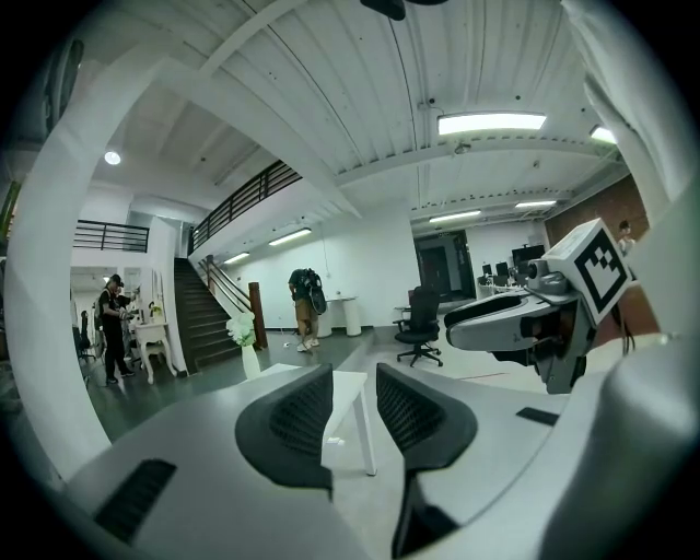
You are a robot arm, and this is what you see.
The camera depth at the spot at [349, 303] is 3.10 m.
A string stretched from the spot at [417, 267] to the spot at [428, 167] would measure 1.75 m.
The distance from the camera to the spot at [231, 153] exceeds that to the spot at [428, 167] by 0.53 m.
Relative to the camera, the spot at [364, 354] sits at a depth of 2.61 m.
The camera's distance to the spot at [235, 228] comes out to 3.14 m.
